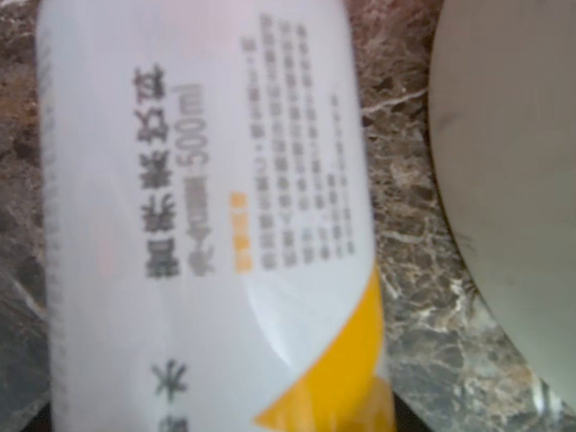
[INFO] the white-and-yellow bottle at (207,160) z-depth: 5.4 cm.
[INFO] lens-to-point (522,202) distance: 9.6 cm.
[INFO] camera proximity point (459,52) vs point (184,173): Point (184,173).
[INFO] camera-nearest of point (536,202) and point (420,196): Point (536,202).
